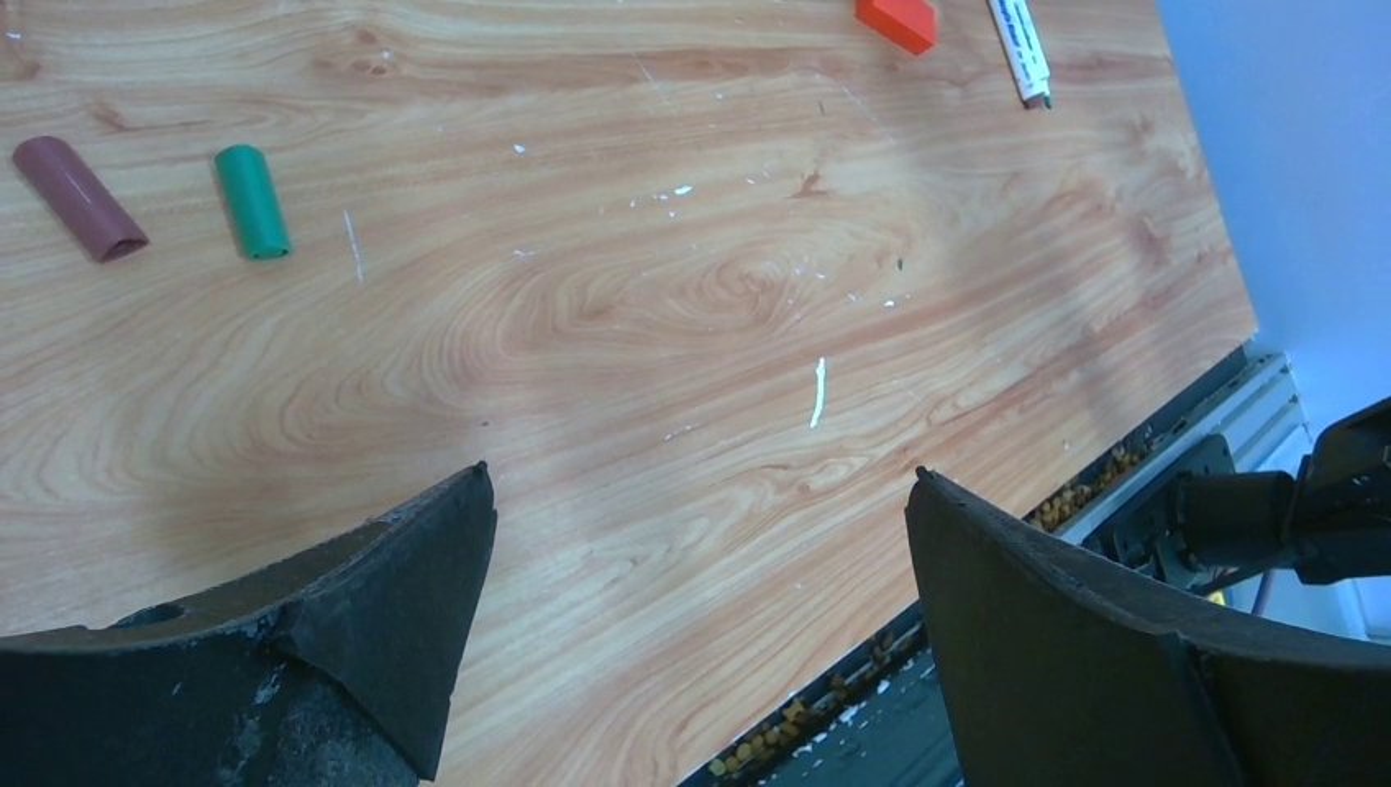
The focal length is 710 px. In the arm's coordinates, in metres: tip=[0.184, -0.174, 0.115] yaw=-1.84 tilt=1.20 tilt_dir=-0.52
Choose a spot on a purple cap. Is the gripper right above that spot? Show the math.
Purple cap: at (104, 228)
Spot straight below the gripper: (525, 513)
Offset right in the image: about -0.121 m
Offset up in the image: about 0.065 m
Image right, in the arm's axes = (cos(yaw), sin(yaw)) = (cos(-1.84), sin(-1.84)) = (-0.266, -0.964)
Image up, in the arm's axes = (-sin(yaw), cos(yaw)) = (0.964, -0.266)
Move = offset right * image right + offset up * image up = -0.121 * (-0.266, -0.964) + 0.065 * (0.964, -0.266) = (0.095, 0.099) m
Goal = tip + move = (0.184, -0.174) + (0.095, 0.099) = (0.279, -0.075) m
Distance to move = sqrt(0.095^2 + 0.099^2) = 0.137 m
Lined up (within 0.02 m)? 0.137 >= 0.02, so no
